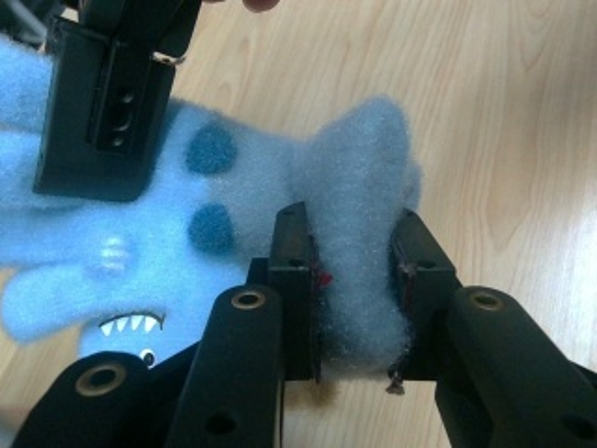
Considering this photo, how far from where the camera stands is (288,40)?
1.101 feet

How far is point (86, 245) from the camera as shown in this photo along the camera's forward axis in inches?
4.54

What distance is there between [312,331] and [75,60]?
0.077 meters

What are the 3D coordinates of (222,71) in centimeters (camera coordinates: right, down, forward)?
(-6.4, -12.8, 34.3)

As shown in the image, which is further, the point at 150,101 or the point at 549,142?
the point at 549,142

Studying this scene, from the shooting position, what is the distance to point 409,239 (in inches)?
3.39

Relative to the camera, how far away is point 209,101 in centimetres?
33.3

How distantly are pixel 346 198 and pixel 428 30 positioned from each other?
26.2cm

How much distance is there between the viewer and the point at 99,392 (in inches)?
2.16

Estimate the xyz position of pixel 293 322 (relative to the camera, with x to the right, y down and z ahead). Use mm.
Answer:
(-1, 18, 76)

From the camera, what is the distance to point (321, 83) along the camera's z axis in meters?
0.306

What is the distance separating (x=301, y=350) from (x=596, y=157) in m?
0.234

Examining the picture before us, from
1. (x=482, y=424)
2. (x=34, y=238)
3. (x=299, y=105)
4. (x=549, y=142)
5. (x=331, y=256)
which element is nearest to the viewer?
(x=482, y=424)

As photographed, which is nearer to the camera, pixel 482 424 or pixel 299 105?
pixel 482 424

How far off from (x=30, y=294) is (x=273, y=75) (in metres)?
0.257

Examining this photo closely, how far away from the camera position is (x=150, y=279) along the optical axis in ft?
0.389

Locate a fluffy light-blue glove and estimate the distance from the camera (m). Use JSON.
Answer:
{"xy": [144, 232], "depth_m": 0.115}

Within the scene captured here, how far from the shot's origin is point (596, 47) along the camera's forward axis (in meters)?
0.253
